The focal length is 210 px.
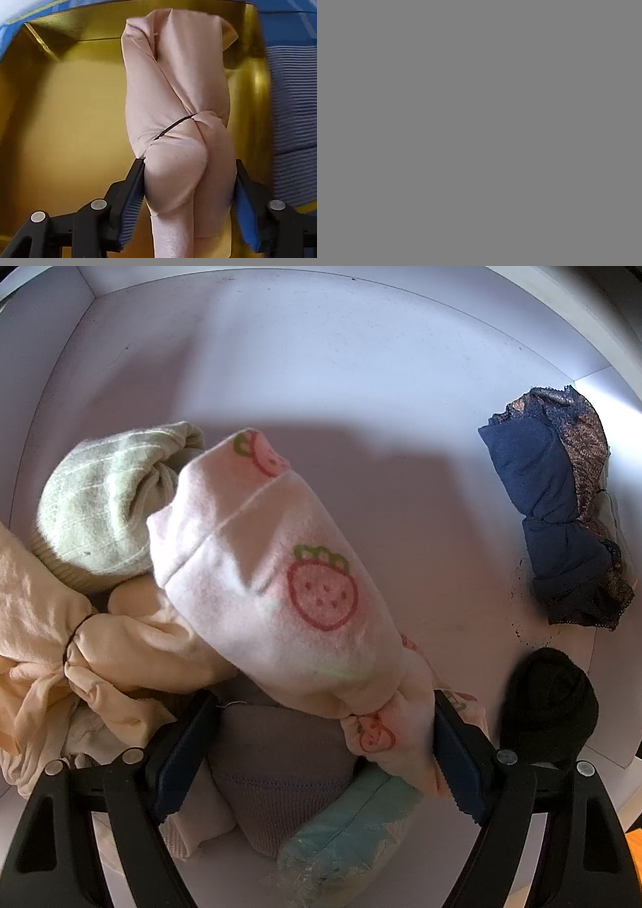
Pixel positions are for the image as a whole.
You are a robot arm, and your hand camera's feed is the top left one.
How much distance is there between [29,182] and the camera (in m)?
0.19

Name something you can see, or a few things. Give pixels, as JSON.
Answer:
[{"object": "gold box", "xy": [20, 126]}]

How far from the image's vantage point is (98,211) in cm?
8.3

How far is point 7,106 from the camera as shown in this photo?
22.3 centimetres

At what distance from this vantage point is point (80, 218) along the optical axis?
0.254 ft

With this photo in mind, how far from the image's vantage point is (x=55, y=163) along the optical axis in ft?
0.64

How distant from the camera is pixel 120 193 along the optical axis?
94mm

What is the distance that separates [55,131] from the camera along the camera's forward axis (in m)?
0.21
